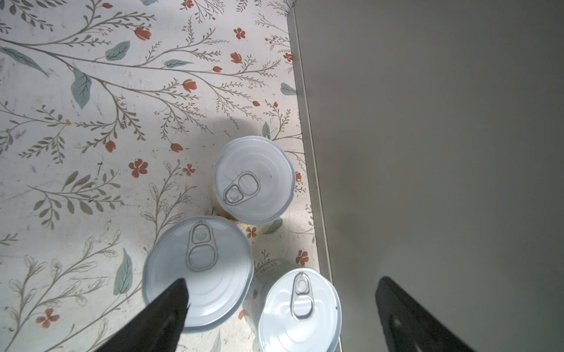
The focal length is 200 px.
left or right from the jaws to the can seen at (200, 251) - left
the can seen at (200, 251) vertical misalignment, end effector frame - down by 2.5 centimeters
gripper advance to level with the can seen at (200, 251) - 4.8 centimeters
